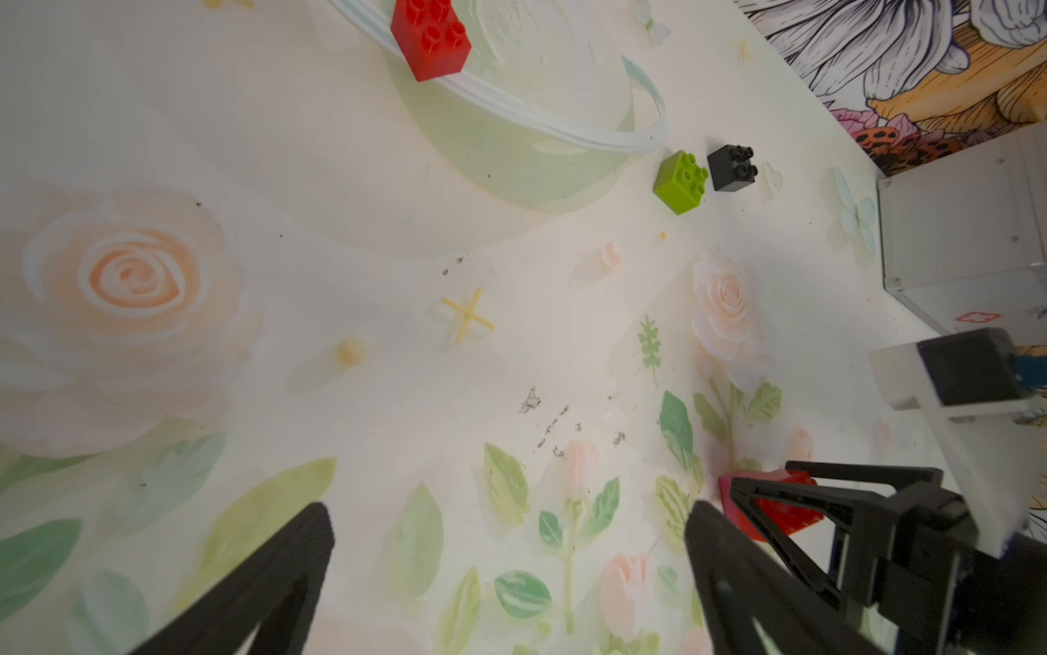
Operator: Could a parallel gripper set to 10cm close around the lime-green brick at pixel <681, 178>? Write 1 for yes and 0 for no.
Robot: 1
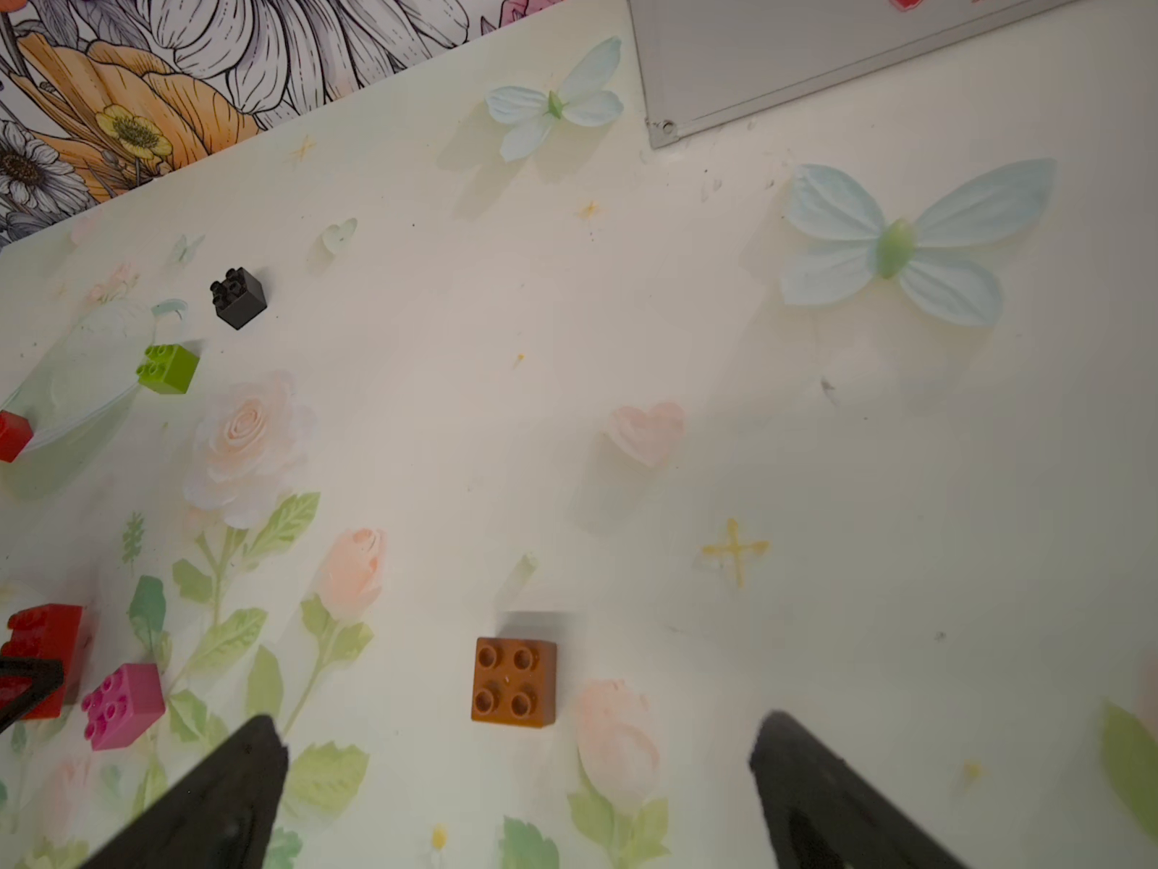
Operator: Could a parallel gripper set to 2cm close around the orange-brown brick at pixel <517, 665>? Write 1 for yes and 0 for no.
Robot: 0
